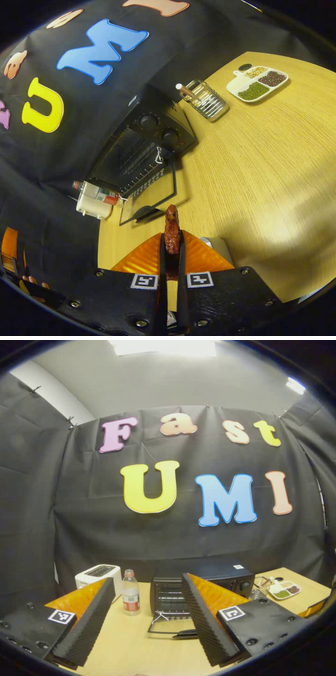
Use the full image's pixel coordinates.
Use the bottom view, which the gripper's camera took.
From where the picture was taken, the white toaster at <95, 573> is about 0.515 meters away.
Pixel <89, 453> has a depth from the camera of 0.939 meters.
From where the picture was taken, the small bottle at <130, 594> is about 0.431 meters away.
